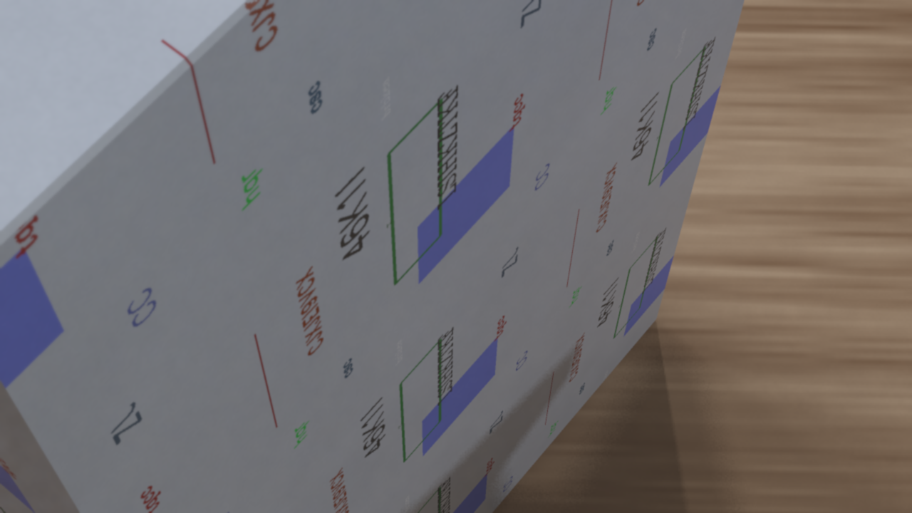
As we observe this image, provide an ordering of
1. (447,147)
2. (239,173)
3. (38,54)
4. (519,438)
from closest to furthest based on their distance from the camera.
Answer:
(38,54) → (239,173) → (447,147) → (519,438)

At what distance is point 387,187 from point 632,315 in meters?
0.234

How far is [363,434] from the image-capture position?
0.332 metres

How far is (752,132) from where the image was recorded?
55.1 centimetres

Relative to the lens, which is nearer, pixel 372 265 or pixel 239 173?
pixel 239 173

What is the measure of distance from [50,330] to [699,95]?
222 millimetres

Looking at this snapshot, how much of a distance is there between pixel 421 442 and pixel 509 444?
0.082m

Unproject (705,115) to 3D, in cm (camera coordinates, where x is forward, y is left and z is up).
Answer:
(40.7, -5.9, 3.4)

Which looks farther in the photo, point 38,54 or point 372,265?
point 372,265

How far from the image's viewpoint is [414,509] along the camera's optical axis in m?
0.408

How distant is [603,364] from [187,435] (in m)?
0.254

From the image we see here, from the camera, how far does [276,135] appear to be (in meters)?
0.216

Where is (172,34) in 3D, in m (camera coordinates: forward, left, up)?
(0.188, 0.031, 0.024)

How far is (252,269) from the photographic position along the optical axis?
23.6 cm

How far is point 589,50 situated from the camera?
30.2 centimetres

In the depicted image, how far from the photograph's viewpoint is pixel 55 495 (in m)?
0.244

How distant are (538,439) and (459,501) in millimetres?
44

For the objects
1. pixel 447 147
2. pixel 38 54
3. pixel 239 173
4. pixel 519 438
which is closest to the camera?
pixel 38 54

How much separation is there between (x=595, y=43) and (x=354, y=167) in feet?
0.243

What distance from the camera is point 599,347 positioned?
1.554 ft

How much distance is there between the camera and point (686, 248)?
532 millimetres

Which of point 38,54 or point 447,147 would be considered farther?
point 447,147

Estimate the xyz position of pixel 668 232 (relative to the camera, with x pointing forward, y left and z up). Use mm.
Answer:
(456, -57, 6)
